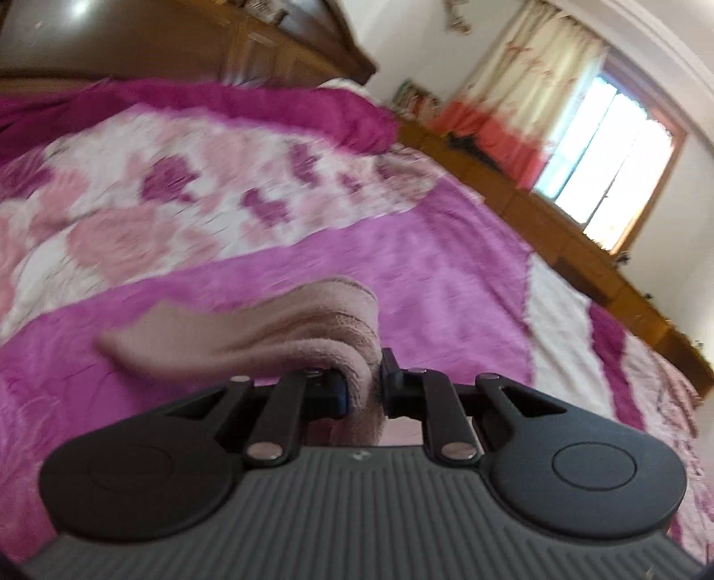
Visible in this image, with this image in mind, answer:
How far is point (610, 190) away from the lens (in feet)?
7.554

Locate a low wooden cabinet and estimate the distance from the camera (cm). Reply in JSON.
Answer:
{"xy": [557, 232], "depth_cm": 211.2}

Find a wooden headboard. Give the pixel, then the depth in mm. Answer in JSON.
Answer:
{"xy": [187, 40], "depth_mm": 591}

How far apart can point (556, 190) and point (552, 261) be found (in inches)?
31.34

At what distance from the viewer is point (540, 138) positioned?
85.22 inches

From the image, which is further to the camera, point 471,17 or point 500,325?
point 471,17

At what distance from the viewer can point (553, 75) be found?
6.514 feet

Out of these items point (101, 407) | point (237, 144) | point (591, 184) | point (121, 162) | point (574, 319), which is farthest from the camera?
point (591, 184)

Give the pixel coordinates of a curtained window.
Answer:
[607,147]

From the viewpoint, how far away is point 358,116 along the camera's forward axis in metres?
1.021

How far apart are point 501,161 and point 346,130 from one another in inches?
68.80

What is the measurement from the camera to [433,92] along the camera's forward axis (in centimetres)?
242.7

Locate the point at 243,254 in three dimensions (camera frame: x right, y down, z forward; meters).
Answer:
(-0.133, -0.022, 0.355)

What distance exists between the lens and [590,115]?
217.7 cm

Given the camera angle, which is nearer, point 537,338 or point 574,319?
point 537,338

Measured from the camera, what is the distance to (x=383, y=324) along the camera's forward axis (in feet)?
1.283

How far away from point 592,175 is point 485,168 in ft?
3.914

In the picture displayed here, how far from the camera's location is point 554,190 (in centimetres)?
250.8

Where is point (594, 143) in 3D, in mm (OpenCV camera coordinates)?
(2065, -1154, 2245)

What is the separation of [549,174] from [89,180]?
3.054 m
